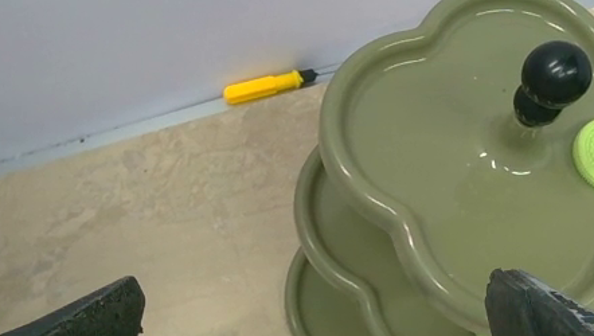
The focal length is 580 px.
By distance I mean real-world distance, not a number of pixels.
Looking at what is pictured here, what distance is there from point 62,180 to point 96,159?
0.037 meters

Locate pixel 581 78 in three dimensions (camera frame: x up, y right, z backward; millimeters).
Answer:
(38, 120, -234)

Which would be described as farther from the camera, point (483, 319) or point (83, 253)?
point (83, 253)

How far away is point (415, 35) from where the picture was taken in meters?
0.318

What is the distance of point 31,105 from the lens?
57.3 cm

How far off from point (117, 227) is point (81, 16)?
0.627ft

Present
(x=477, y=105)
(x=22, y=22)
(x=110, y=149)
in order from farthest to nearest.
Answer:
(x=110, y=149) → (x=22, y=22) → (x=477, y=105)

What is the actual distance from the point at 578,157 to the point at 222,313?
1.110 feet

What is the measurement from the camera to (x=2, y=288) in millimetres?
541

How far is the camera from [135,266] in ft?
1.777

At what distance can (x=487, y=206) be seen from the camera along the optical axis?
0.287 meters

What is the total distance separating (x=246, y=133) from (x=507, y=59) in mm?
323

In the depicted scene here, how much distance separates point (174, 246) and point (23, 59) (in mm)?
207

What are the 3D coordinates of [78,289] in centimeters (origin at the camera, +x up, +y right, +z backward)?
(-10.9, -19.4, -53.5)

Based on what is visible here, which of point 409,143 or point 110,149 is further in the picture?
point 110,149

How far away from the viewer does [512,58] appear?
0.324 metres

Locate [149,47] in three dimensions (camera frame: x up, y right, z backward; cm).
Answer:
(11.1, -13.4, -55.3)

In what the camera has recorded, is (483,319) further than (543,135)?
No

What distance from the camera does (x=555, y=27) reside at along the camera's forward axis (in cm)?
32.9

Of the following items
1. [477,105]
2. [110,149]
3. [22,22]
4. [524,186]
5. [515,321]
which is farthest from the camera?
[110,149]

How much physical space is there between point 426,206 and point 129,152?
0.386 metres

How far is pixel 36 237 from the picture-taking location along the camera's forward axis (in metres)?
0.561

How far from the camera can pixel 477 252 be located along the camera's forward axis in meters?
0.276
